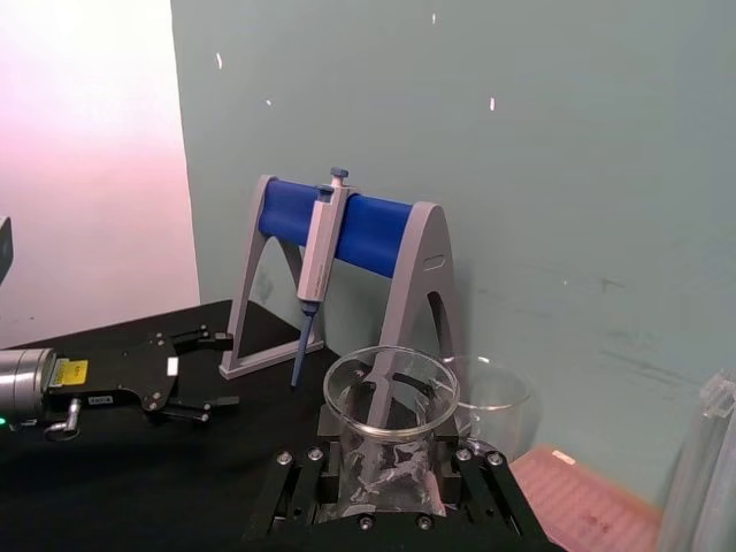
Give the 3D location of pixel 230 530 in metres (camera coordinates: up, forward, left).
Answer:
(-0.218, 0.384, 0.115)

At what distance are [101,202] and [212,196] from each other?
23.1cm

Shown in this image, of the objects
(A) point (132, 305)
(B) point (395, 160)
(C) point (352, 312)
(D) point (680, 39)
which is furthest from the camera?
(A) point (132, 305)

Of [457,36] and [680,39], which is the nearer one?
[680,39]

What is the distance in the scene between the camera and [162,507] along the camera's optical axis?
0.40 meters

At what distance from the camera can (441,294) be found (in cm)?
42.1

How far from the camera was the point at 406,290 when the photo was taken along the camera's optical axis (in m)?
0.39

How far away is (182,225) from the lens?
1062 mm

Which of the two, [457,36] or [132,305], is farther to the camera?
[132,305]

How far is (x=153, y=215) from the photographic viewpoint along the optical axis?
1.02 metres

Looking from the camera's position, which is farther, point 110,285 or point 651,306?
point 110,285

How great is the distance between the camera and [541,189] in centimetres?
39.8

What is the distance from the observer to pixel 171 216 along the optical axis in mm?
1042

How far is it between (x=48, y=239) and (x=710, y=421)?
1.08 meters

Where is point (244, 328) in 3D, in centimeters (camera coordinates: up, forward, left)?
(-8.9, 77.5, 20.7)

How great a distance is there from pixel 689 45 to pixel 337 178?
291mm

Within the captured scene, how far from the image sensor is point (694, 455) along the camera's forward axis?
32.5cm

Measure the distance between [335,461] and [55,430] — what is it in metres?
0.32

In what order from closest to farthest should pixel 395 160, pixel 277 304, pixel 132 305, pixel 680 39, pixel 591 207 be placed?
1. pixel 680 39
2. pixel 591 207
3. pixel 395 160
4. pixel 277 304
5. pixel 132 305

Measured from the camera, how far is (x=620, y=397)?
0.38 metres

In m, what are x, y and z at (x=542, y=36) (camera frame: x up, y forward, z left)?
(0.199, 0.372, -0.146)

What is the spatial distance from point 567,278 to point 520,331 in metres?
0.07
